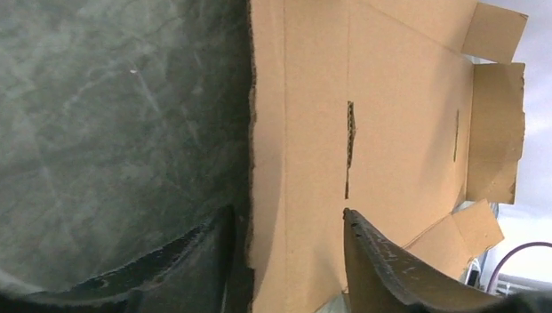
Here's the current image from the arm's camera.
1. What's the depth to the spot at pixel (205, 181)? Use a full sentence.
The spot at pixel (205, 181) has a depth from the camera of 15.1 centimeters.
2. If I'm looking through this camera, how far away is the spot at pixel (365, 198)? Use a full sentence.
The z-distance from the camera to the spot at pixel (365, 198) is 25.7 centimeters.
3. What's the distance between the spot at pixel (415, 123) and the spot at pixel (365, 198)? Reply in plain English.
Straight-line distance, the spot at pixel (415, 123) to the spot at pixel (365, 198): 10.2 centimeters.
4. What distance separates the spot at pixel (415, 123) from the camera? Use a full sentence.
From the lens, the spot at pixel (415, 123) is about 31.9 centimeters away.
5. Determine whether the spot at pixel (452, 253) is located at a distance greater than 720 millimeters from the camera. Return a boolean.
false
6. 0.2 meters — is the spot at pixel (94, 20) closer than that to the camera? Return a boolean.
true
